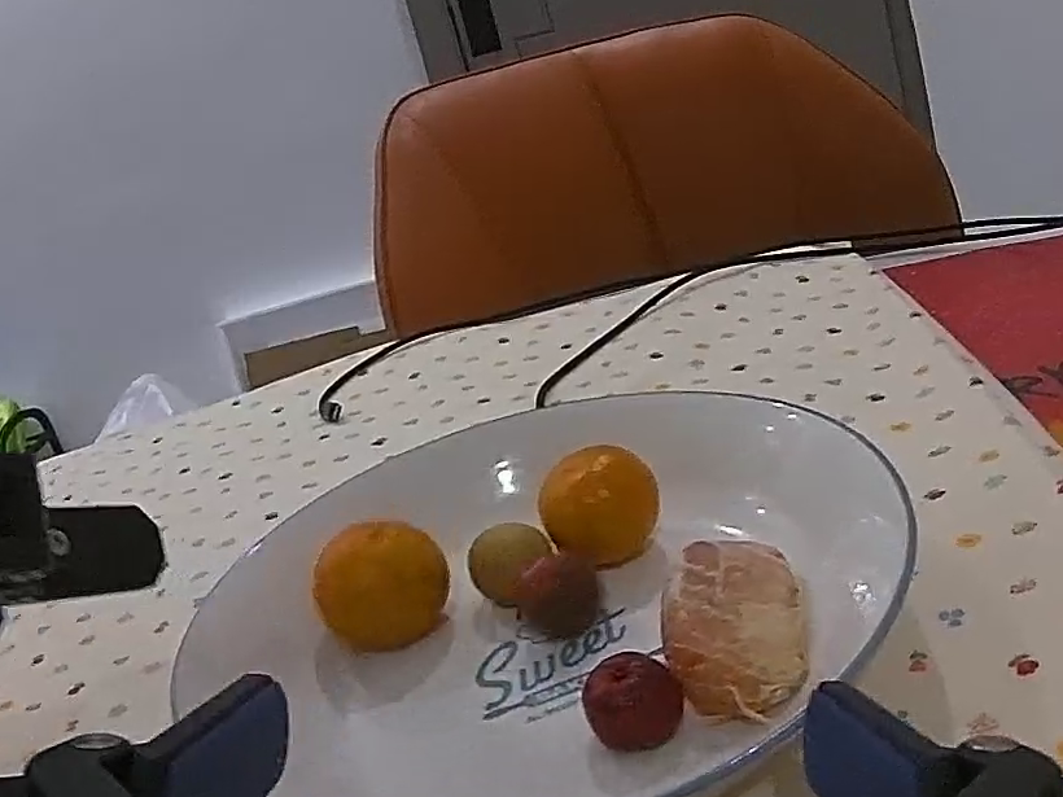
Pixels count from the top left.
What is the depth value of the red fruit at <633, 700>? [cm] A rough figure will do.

22

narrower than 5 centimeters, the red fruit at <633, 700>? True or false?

true

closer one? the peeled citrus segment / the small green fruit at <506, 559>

peeled citrus segment

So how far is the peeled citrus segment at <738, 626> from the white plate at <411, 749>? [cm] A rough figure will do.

9

